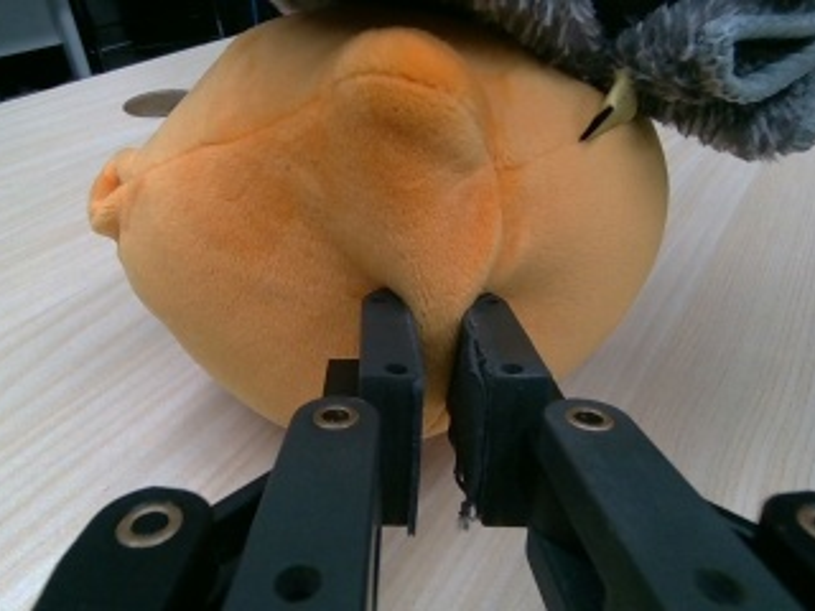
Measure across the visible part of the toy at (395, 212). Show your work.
Real span: about 9.7 cm
Edges: (220, 381), (547, 67)
Span in the image = sqrt((547 - 220)^2 + (381 - 67)^2) = 453 px
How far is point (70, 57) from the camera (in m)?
1.798
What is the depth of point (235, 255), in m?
0.104
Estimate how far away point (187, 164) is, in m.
0.103
